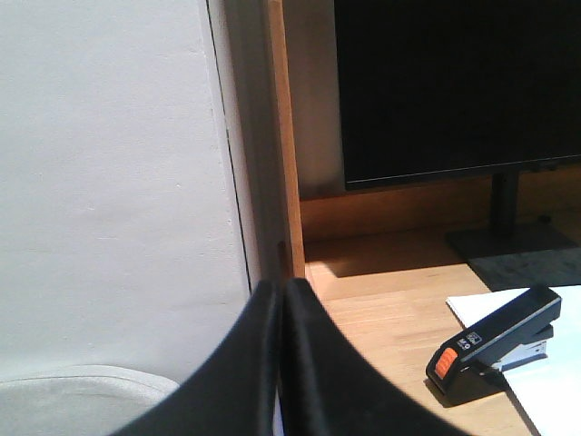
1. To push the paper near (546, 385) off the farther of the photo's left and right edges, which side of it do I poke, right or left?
right
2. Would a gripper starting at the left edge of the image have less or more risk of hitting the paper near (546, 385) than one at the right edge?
less
